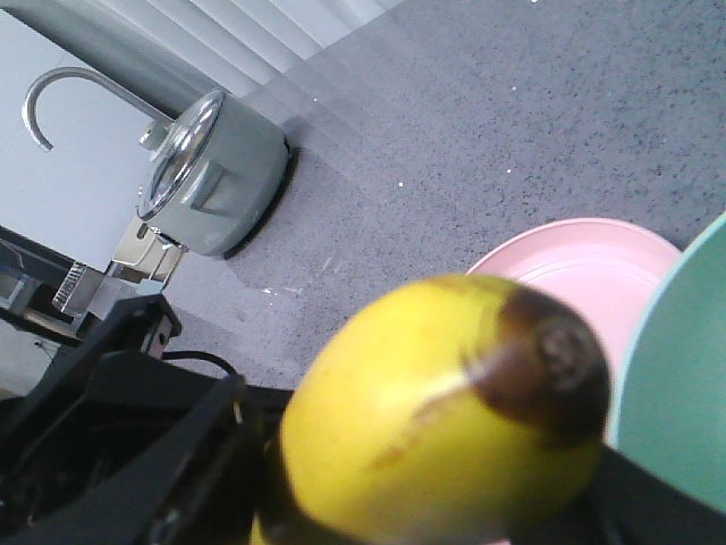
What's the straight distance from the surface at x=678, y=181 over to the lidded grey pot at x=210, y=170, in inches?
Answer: Roughly 23.1 inches.
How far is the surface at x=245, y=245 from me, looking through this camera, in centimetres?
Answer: Roughly 87.1 centimetres.
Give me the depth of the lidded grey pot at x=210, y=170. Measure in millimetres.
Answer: Roughly 767 millimetres.
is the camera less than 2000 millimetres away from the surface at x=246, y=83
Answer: Yes.
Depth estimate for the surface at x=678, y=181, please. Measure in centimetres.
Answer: Roughly 34.1 centimetres.
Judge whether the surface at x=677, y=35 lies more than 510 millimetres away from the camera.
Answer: No.
